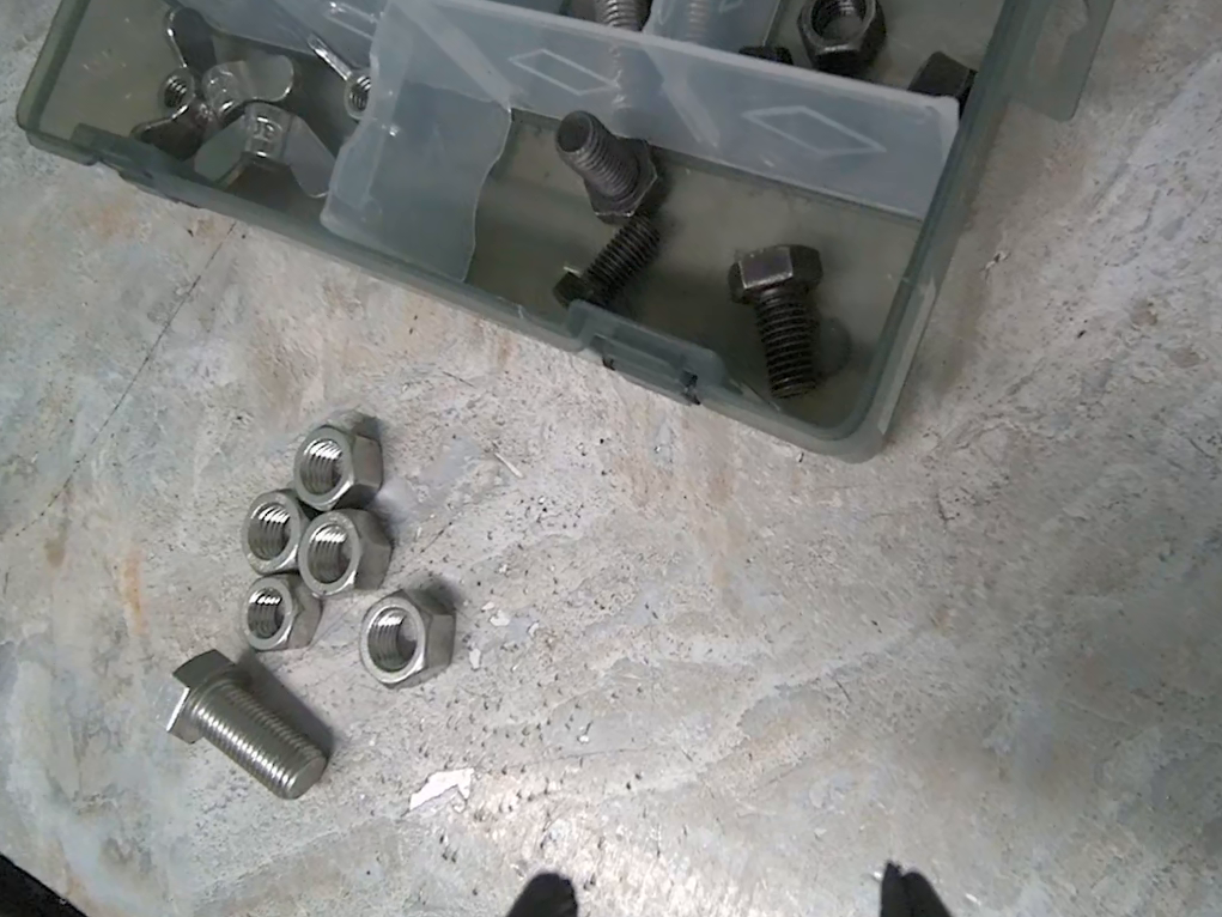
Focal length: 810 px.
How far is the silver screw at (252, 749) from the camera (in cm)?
23.7
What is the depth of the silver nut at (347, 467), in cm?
27.0
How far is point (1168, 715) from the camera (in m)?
0.18
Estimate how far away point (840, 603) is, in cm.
20.6
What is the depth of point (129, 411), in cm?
29.7
